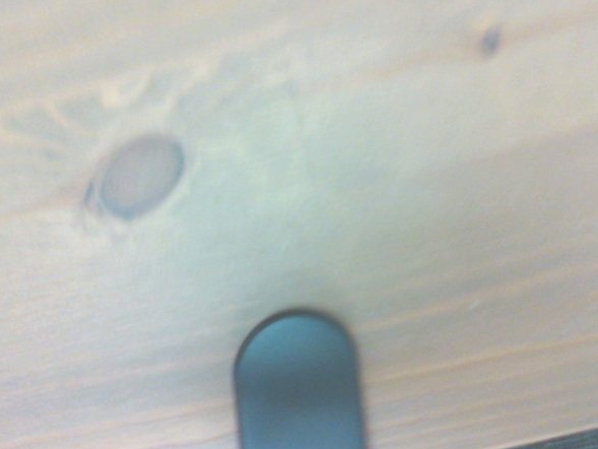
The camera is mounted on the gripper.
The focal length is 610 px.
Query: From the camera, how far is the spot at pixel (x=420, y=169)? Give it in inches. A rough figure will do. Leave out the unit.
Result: 7
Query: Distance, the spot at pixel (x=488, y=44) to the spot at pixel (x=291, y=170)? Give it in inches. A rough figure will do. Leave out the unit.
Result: 3
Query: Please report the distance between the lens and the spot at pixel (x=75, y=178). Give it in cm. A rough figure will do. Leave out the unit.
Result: 18
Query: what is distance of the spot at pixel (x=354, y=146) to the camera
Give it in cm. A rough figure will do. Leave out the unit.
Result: 18
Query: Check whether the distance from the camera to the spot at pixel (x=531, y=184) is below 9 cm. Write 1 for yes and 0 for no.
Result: 0
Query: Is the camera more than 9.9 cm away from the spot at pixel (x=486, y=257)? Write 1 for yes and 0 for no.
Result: 1
